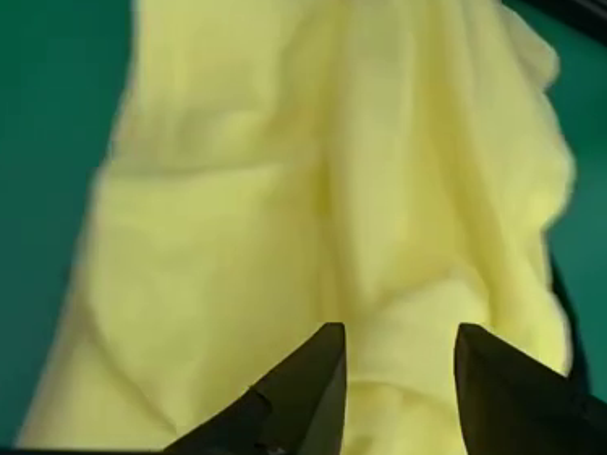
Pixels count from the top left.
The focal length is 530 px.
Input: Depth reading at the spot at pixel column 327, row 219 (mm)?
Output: 206mm
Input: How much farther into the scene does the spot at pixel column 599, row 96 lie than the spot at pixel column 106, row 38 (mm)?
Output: 120mm
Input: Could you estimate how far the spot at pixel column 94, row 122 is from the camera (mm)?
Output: 202mm
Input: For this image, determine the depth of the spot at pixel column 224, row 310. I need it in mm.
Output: 181mm
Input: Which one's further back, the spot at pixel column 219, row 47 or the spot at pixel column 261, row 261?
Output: the spot at pixel column 219, row 47
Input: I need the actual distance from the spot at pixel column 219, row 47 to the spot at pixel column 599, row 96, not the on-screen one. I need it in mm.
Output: 256mm
